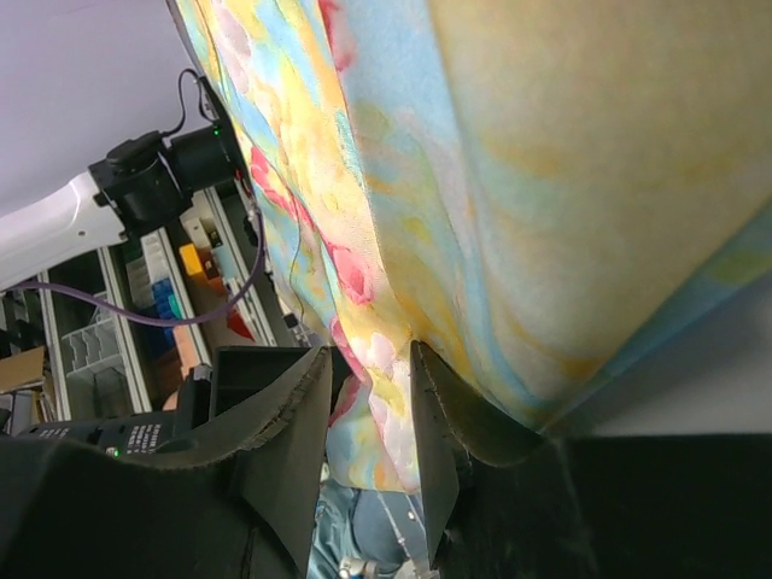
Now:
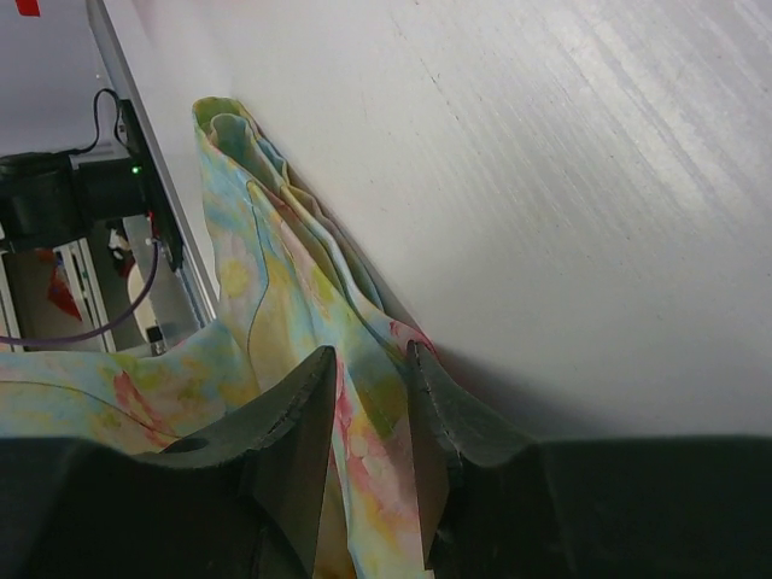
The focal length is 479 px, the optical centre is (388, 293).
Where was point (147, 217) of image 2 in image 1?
[236, 177]
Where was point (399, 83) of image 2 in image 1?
out of view
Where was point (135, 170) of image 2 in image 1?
[216, 133]
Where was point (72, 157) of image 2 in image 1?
[165, 138]
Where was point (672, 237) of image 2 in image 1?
out of view
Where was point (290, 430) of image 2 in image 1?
on the gripper
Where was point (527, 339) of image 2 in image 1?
out of view
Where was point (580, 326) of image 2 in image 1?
out of view
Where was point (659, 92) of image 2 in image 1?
out of view
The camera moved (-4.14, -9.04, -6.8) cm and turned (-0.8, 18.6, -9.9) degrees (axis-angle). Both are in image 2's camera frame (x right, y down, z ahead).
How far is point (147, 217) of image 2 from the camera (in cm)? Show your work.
Same point in image 1: (236, 177)
Lens distortion: small
Corrected for the turn = (236, 177) rotated by (0.8, -18.6, 9.9) degrees = (66, 105)
Disparity in y = 105 - 217 = -112 px
Pixels from centre = 105 - 293 = -188 px
Depth = (focal length * move down - pixels from centre * move ahead) / disparity = (479 * (-9.04) - (-188) * (-6.8)) / (-112) = (-4330.16 - 1278.4) / (-112) = -5608.56 / (-112) = 50.1 cm
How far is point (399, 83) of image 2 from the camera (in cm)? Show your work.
Same point in image 1: out of view, so can't triangulate
Depth ~ 11.3 cm
